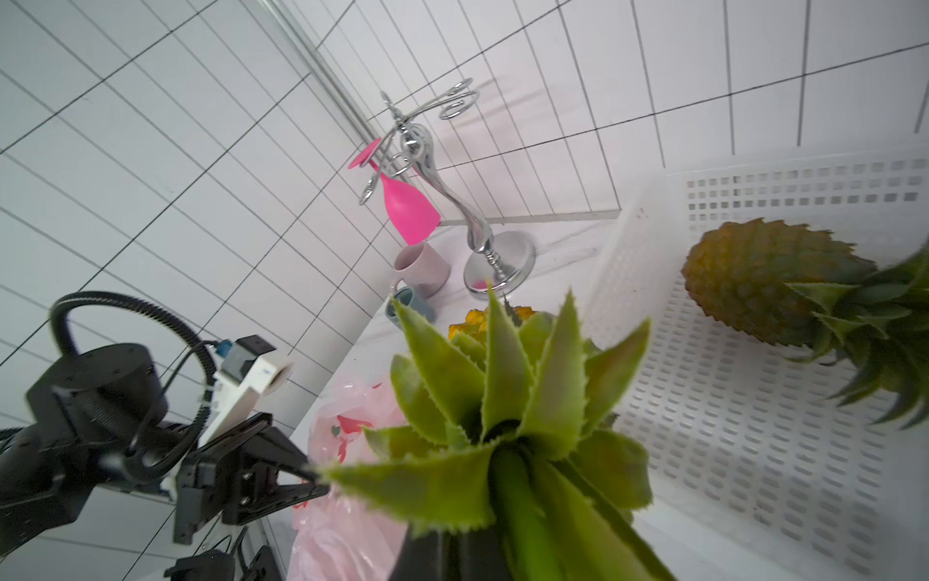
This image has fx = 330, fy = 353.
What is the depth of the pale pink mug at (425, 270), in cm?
73.2
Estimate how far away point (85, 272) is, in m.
0.51
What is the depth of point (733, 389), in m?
0.31
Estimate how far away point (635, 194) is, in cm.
42.1
